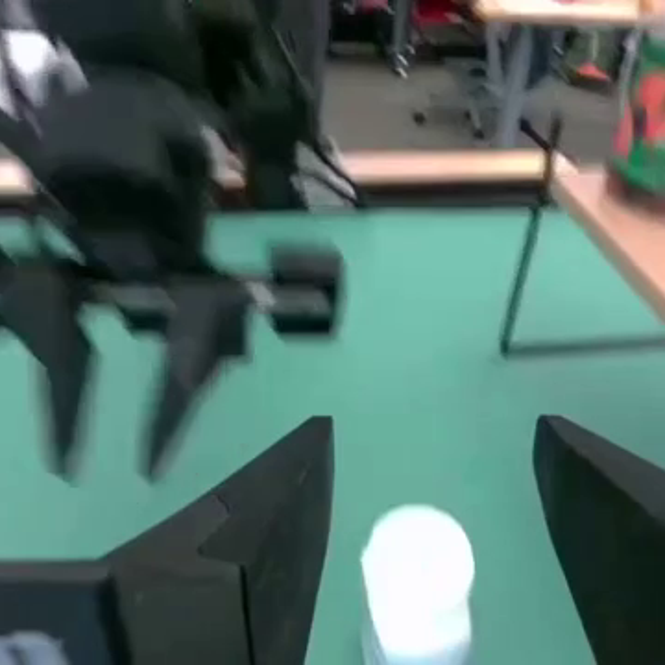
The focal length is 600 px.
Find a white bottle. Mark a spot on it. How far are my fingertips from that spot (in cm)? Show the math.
Where the fingertips would meet: pixel (434, 437), depth ≈ 10.9 cm
White bottle: pixel (416, 556), depth ≈ 22.1 cm
Ahead = object depth - fingertip depth = 22.1 - 10.9 = 11.2 cm
Right of the fingertips ≈ 0.4 cm
Down from the fingertips ≈ 6.4 cm
Distance = sqrt(ahead^2 + right^2 + down^2) = sqrt(11.2^2 + 0.4^2 + 6.4^2) = 12.9 cm
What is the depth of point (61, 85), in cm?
21.6
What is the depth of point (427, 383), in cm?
41.6
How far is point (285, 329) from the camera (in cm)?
28.9
